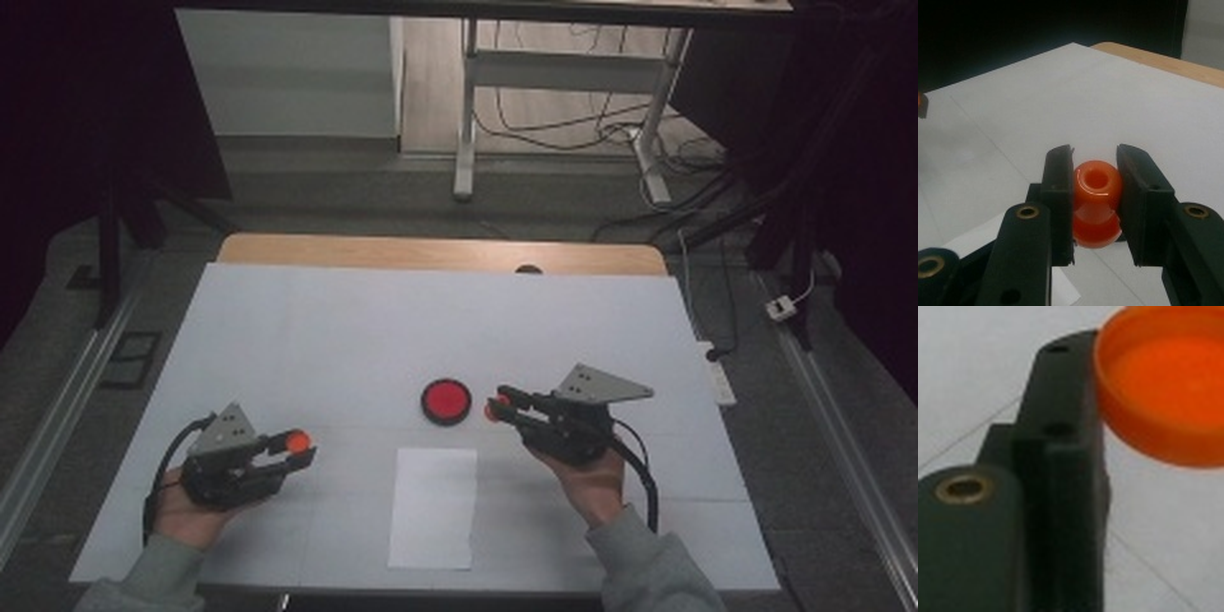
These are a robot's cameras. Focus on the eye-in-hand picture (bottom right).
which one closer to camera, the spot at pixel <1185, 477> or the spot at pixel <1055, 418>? The spot at pixel <1055, 418>
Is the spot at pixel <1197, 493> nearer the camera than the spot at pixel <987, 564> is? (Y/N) N
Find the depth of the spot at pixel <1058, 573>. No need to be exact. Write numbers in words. Eight centimetres
